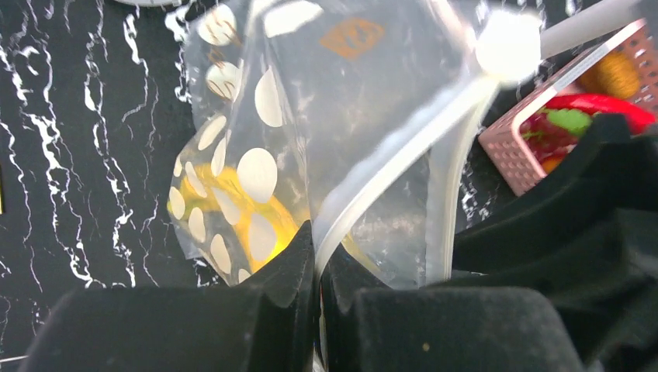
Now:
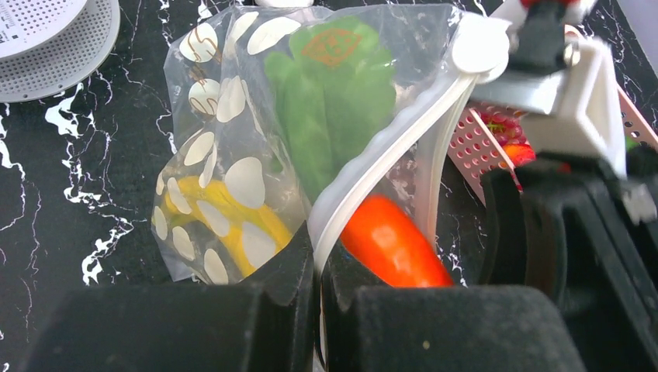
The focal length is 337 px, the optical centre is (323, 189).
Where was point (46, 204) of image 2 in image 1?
[162, 98]
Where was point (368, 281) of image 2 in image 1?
on the gripper
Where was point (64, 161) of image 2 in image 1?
[176, 64]
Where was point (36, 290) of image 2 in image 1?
[152, 163]
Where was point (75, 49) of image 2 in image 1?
out of view
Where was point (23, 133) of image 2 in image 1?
[148, 34]
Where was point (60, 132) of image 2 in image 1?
[175, 37]
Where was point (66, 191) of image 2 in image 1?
[176, 90]
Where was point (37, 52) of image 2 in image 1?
out of view
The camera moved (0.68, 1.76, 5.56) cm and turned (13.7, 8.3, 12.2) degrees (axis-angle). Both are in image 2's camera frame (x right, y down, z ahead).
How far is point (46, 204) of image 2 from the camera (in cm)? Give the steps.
Match in image 1: (162, 98)
Lens distortion: small
Corrected for the turn = (162, 98) rotated by (-13.7, -8.3, -12.2) degrees = (94, 219)
Shift in x = 94 − 46 = 48 px
Pixels from centre = 94 − 323 = -229 px
Depth = (focal length × move right − pixels from centre × move ahead) ÷ shift = (337 × 0.68 − (-229) × 5.56) ÷ 48 = (229.16 − (-1273.24)) ÷ 48 = 1502.4 ÷ 48 = 31.3 cm
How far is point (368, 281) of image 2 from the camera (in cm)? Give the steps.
Match in image 1: it moves with the camera, so can't triangulate
Estimated depth ≈ 8.2 cm
